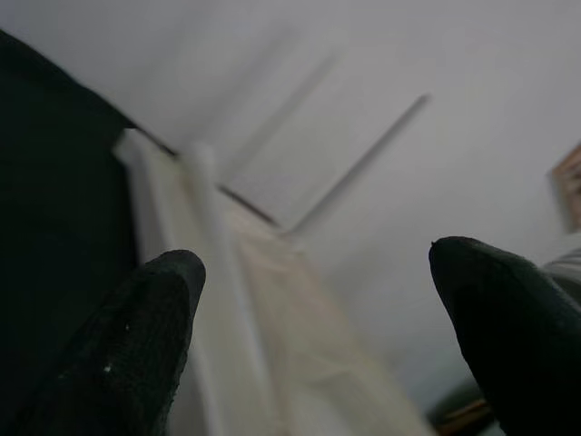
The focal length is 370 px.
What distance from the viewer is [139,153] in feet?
1.374

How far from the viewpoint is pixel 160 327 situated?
6.9 centimetres

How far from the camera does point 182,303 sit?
79 mm

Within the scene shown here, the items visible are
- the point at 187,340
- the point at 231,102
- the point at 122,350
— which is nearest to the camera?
the point at 122,350

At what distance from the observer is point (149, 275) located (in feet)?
0.251

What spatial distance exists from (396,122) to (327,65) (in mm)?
215

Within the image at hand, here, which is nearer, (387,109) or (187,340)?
(187,340)

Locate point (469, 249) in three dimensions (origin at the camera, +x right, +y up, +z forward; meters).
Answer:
(0.039, -0.007, 0.082)

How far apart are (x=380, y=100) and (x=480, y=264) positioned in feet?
2.612

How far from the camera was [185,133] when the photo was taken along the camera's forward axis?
745 millimetres

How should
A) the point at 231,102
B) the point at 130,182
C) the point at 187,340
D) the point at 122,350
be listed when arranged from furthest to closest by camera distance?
1. the point at 231,102
2. the point at 130,182
3. the point at 187,340
4. the point at 122,350

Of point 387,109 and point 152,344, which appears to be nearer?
point 152,344

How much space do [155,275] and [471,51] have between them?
92.0 centimetres

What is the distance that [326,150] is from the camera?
829 mm

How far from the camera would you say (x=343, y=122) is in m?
0.809

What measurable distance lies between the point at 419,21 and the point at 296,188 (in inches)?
16.95

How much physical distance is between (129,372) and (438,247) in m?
0.073

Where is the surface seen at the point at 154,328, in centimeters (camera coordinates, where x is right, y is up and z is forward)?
(-2.6, -2.0, 6.8)

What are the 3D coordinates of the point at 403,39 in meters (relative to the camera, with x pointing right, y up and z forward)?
(0.223, 0.373, 0.759)

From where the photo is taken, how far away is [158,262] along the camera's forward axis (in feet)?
0.277

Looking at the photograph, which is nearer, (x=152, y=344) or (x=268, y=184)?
(x=152, y=344)

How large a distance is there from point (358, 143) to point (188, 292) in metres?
0.805

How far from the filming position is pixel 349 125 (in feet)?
2.680
